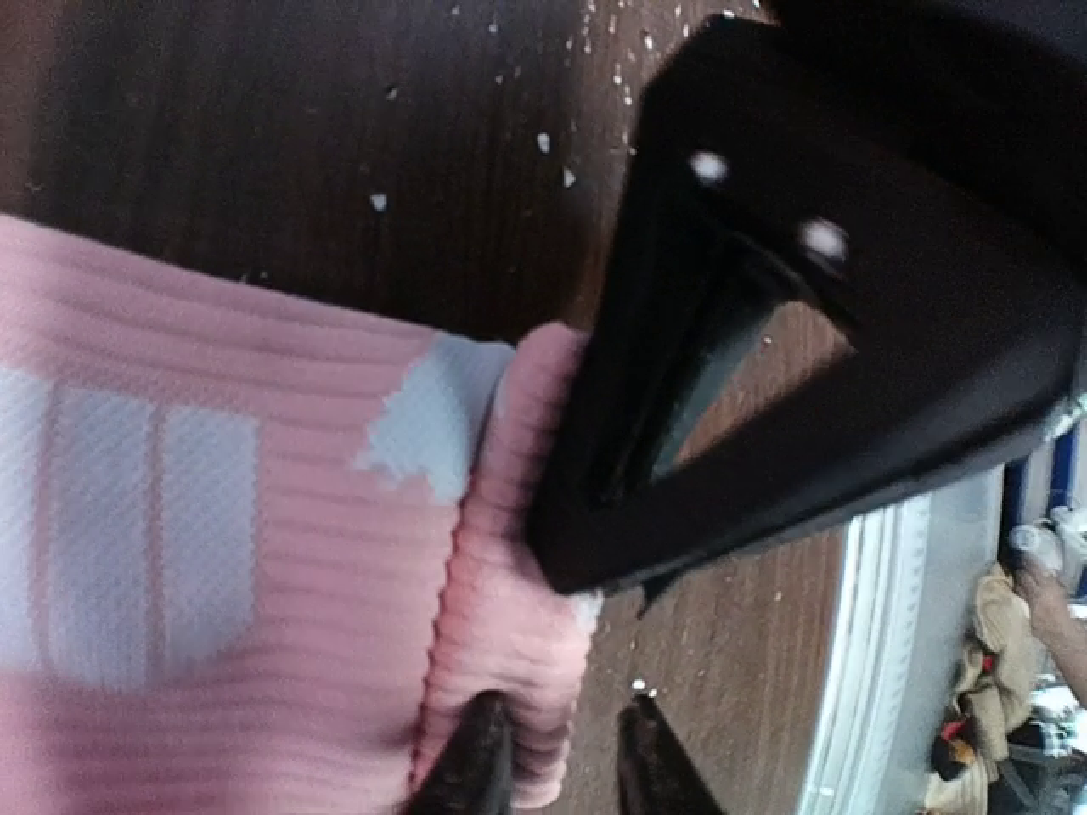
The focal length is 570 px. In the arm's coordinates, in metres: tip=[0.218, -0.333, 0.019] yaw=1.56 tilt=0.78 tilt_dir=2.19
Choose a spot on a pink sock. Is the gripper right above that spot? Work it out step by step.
Pink sock: at (269, 573)
Where the gripper would land: (564, 720)
Error right in the image ≈ -0.047 m
Error up in the image ≈ 0.033 m
Image right, in the arm's axes = (cos(yaw), sin(yaw)) = (cos(1.56), sin(1.56)) = (0.011, 1.000)
Image up, in the arm's axes = (-sin(yaw), cos(yaw)) = (-1.000, 0.011)
Move = error right × image right + error up × image up = -0.047 × (0.011, 1.000) + 0.033 × (-1.000, 0.011) = (-0.034, -0.047) m
New position = tip + move = (0.218, -0.333) + (-0.034, -0.047) = (0.184, -0.380) m
Length of the move = √((-0.034)² + (-0.047)²) = 0.058 m
Lined up (within 0.02 m)? 0.058 ≥ 0.02, so no
